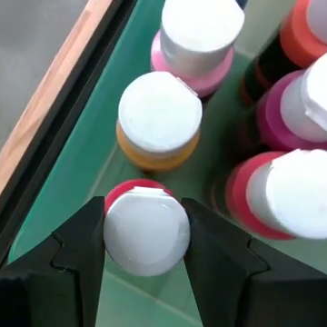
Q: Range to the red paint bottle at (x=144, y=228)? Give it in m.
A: 0.092 m
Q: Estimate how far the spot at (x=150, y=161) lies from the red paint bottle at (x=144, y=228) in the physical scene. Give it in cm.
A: 3.1 cm
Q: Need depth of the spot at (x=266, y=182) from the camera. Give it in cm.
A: 9.7 cm
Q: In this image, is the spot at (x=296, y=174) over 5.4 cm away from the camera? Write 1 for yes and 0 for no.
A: 1
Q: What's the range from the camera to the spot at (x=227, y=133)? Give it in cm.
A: 19.9 cm
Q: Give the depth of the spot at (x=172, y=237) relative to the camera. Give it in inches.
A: 3.6 in
